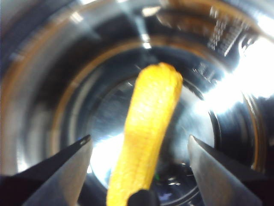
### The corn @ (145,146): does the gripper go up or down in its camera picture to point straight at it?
down

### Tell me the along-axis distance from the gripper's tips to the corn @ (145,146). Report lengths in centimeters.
approx. 1.1 cm

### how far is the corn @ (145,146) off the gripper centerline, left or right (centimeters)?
right by 0.4 cm

